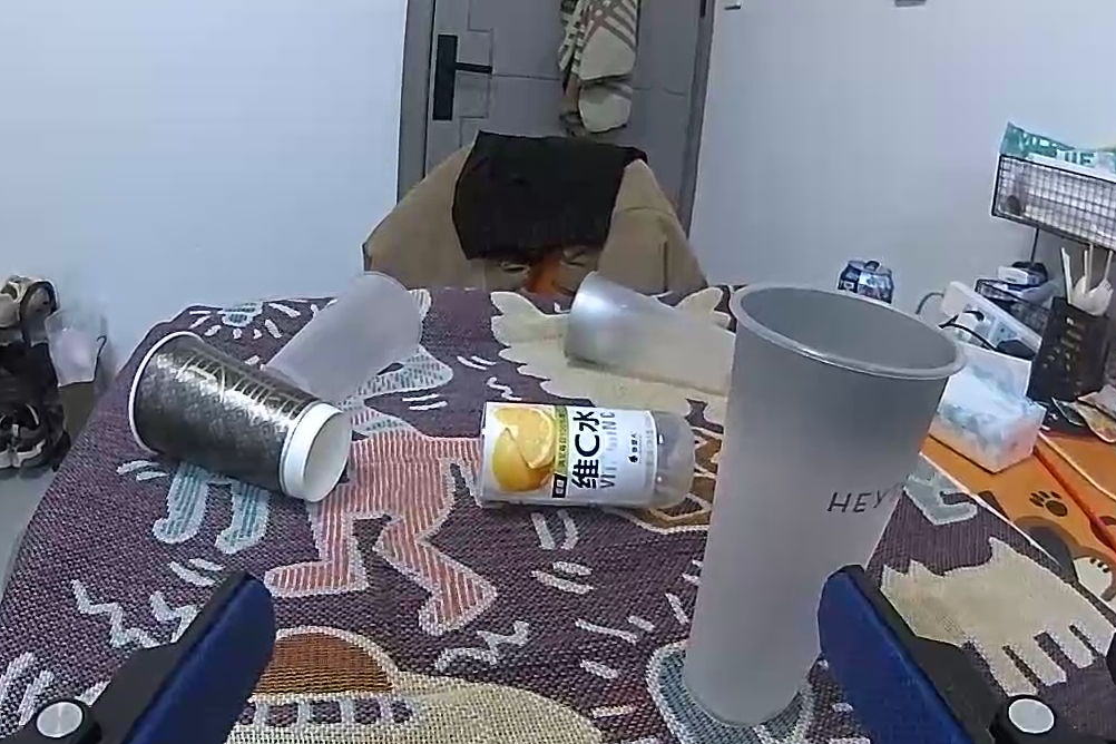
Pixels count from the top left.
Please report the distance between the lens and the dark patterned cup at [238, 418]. 15.3 in
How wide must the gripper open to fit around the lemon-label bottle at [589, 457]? 2.4 in
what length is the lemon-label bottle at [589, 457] 5.2 in
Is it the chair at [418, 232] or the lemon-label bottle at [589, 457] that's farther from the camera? the chair
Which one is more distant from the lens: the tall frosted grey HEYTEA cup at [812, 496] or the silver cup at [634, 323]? the silver cup
